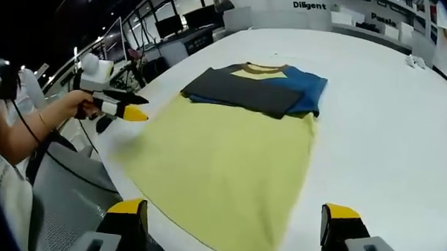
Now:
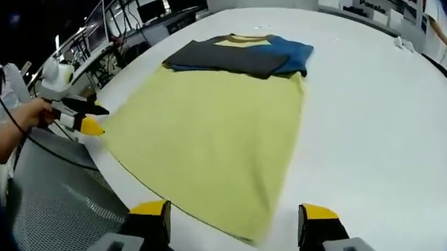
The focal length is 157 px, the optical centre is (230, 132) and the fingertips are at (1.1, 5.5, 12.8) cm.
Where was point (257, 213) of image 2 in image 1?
[262, 247]
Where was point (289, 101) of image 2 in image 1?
[300, 144]
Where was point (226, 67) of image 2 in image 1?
[242, 103]
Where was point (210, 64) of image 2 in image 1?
[227, 99]
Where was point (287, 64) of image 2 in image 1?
[301, 103]
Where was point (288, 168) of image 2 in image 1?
[294, 206]
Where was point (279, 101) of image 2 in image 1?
[290, 145]
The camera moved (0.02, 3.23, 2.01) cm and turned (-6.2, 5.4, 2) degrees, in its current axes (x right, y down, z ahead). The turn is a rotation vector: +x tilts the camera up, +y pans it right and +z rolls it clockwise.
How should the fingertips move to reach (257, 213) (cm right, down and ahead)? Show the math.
Match in image 1: (262, 247)
Lens distortion: too large to triangulate
Depth by eye ~ 12.5 cm
Right of the camera ~ 2.4 cm
Down from the camera ~ 7.2 cm
From the fingertips = (right, down, depth) - fingertips = (2.4, 7.2, 12.5) - (1.1, 5.5, 12.8) = (1.3, 1.7, -0.3) cm
Between the fingers? maybe
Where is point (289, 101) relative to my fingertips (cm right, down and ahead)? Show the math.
Match in image 1: (300, 144)
Lens distortion: too large to triangulate
Depth by eye ~ 19.9 cm
Right of the camera ~ 8.0 cm
Down from the camera ~ -4.3 cm
From the fingertips = (right, down, depth) - fingertips = (8.0, -4.3, 19.9) - (1.1, 5.5, 12.8) = (6.9, -9.8, 7.1) cm
Between the fingers? no
